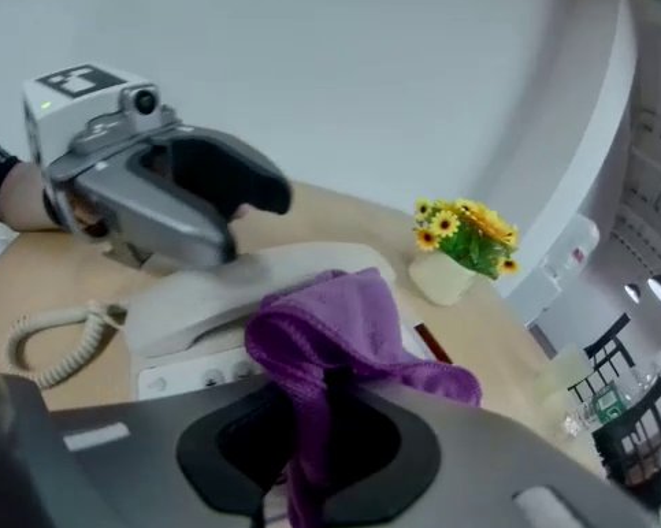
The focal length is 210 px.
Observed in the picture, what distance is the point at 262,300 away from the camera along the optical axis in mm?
111

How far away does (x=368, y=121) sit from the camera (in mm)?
537

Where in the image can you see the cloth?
(337, 328)

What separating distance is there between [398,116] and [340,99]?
19.3 centimetres

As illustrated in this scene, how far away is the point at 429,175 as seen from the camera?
0.706m

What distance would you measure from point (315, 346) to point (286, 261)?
0.059 metres

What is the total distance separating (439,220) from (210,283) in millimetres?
280

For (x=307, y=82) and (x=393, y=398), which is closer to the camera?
(x=393, y=398)

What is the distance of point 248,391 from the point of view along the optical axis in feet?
0.230

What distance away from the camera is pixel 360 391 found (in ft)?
0.254

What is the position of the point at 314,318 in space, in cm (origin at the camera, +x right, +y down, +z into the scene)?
(-0.7, 2.4, 8.8)

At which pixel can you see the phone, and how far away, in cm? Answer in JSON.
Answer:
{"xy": [204, 304], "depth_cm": 10.4}

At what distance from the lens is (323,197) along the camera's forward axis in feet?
1.713

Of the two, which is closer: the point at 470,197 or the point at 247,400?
the point at 247,400

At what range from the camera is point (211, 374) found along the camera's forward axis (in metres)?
0.103

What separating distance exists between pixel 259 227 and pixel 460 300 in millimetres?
400

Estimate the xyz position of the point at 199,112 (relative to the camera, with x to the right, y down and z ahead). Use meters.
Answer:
(-0.327, -0.391, 0.400)

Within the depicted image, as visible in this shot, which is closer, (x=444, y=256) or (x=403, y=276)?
(x=444, y=256)

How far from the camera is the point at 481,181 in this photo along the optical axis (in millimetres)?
788
